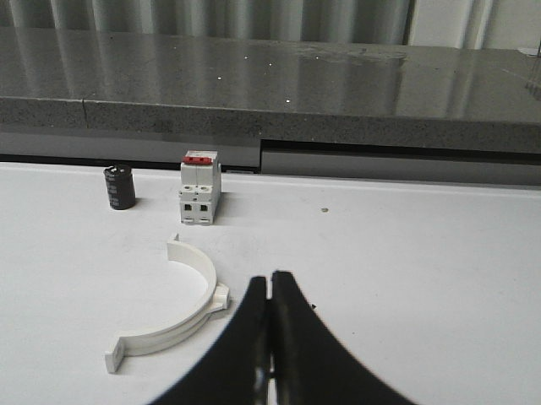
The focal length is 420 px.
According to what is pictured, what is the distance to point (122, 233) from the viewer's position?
1.502 ft

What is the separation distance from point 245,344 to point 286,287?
0.027 m

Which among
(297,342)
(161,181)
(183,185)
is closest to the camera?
(297,342)

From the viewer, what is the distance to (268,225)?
47.8 cm

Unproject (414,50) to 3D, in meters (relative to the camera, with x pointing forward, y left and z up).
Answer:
(0.990, -0.347, 0.337)

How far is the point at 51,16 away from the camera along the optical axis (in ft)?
3.485

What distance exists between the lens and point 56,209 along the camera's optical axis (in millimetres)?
497

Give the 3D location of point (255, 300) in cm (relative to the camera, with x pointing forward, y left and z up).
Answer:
(9.6, 0.3, -2.5)

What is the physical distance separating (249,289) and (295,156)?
49.0 centimetres

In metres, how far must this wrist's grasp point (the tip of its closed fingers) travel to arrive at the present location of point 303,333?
0.035

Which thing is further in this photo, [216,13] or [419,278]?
[216,13]

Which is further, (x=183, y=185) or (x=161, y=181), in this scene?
(x=161, y=181)

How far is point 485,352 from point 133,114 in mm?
468

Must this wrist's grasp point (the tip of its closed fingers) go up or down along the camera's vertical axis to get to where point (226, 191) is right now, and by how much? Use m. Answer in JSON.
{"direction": "up", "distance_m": 0.033}

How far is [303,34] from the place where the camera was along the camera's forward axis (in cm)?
102.8

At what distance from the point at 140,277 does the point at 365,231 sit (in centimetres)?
24.7

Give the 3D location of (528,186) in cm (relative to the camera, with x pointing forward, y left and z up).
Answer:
(58.7, -36.5, 0.8)

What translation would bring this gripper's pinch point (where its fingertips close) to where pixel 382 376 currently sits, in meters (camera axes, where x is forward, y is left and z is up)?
(0.189, -0.081, -0.102)

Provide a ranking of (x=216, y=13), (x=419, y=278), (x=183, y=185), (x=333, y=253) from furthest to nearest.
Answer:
(x=216, y=13)
(x=183, y=185)
(x=333, y=253)
(x=419, y=278)

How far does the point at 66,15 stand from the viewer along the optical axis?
1.045 m

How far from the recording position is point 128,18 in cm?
105.0

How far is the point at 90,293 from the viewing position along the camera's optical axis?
0.373 meters

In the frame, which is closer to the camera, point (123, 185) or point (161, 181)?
point (123, 185)

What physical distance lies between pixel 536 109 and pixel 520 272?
28.1cm

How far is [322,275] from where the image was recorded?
0.405 m

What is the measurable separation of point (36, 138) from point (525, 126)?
0.645m

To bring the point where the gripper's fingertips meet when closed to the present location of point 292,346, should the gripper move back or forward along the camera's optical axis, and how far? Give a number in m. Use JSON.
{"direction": "back", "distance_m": 0.038}
